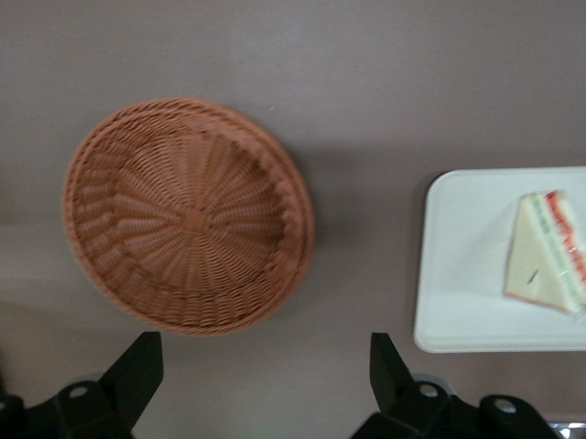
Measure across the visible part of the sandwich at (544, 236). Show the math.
True size ≈ 13.8 cm
Edges: (544, 192), (544, 305)
Size in pixels = 305 − 192 = 113 px
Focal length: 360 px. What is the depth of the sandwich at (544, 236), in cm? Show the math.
Depth = focal length × true size ÷ size in pixels = 360 × 13.8 ÷ 113 = 44.0 cm
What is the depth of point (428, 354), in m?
0.527
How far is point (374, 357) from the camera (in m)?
0.137
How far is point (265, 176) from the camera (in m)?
0.428
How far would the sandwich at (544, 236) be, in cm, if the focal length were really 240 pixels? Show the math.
Depth = focal length × true size ÷ size in pixels = 240 × 13.8 ÷ 113 = 29.3 cm
